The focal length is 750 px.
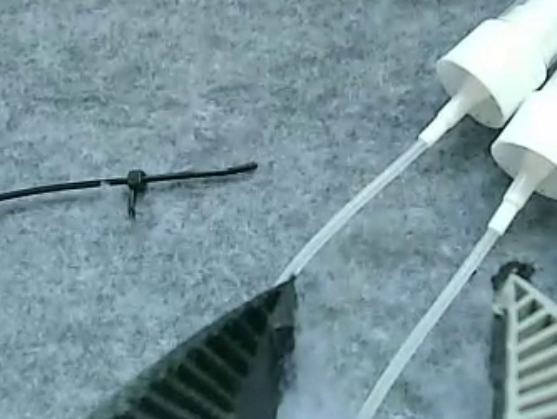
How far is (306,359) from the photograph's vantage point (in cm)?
19.0

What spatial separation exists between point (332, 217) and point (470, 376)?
0.053m

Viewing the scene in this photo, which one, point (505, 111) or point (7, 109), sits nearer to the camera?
point (505, 111)

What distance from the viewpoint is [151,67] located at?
227 millimetres

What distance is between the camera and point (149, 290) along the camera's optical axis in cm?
20.6

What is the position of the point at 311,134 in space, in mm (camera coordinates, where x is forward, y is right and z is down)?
(208, 9, -21)

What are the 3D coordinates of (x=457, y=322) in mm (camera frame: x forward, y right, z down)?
(182, 44, 27)

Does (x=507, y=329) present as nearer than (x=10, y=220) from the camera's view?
Yes

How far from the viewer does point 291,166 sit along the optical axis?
0.206 metres

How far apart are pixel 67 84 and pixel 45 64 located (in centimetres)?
1.1

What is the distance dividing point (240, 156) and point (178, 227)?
2.6 centimetres

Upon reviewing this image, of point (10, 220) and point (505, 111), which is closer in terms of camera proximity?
point (505, 111)

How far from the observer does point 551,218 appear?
18.4 centimetres

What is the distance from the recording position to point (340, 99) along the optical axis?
20.8 centimetres

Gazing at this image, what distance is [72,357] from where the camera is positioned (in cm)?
20.7

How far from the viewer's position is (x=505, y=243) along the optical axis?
0.607 ft

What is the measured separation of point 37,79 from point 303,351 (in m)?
0.119
